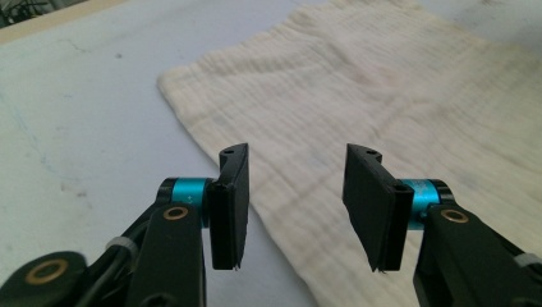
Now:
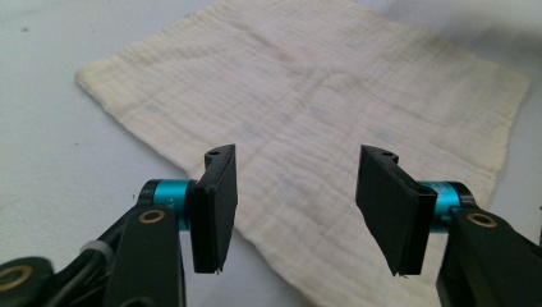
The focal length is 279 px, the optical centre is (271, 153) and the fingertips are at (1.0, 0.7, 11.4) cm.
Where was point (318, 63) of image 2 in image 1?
[399, 88]
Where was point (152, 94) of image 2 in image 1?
[222, 105]
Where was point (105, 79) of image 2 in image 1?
[182, 85]
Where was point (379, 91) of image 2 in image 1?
[467, 126]
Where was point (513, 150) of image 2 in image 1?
out of view
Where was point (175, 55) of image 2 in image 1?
[250, 68]
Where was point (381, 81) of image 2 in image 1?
[470, 113]
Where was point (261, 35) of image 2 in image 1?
[339, 48]
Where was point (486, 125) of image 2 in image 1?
out of view
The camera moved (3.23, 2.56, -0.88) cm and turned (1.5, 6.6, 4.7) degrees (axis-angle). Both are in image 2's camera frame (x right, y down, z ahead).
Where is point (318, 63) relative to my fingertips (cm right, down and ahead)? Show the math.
In image 1: (399, 88)
Lens distortion: small
With the camera's turn undone = (399, 88) rotated by (-1.5, -6.6, -4.7) degrees = (356, 90)
Shift in x = 356 - 318 = 38 px
Pixels from centre = 356 - 271 = 85 px
Depth = (focal length * move right - pixels from centre * move ahead) / shift = (279 * 3.23 - 85 * (-0.88)) / 38 = (901.17 - (-74.8)) / 38 = 975.97 / 38 = 25.7 cm
Right of the camera = (x - centre x) * depth / focal length = (318 - 271) * 25.7 / 279 = 4.3 cm
Down from the camera = (y - centre y) * depth / focal length = (63 - 153) * 25.7 / 279 = -8.3 cm
From the fingertips = (right, down, depth) - fingertips = (4.3, -8.3, 25.7) - (1.0, 0.7, 11.4) = (3.3, -9.0, 14.3) cm
Is that point where the fingertips would close? no
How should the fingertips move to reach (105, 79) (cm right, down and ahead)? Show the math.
In image 1: (182, 85)
Lens distortion: small
With the camera's turn undone = (182, 85) rotated by (-1.5, -6.6, -4.7) degrees = (140, 99)
Shift in x = 140 - 105 = 35 px
Pixels from centre = 140 - 271 = -131 px
Depth = (focal length * move right - pixels from centre * move ahead) / shift = (279 * 3.23 - (-131) * (-0.88)) / 35 = (901.17 - 115.28) / 35 = 785.89 / 35 = 22.5 cm
Right of the camera: about -13.5 cm
Down from the camera: about -6.1 cm
From the fingertips = (right, down, depth) - fingertips = (-13.5, -6.1, 22.5) - (1.0, 0.7, 11.4) = (-14.5, -6.8, 11.1) cm
Is that point where the fingertips would close? no
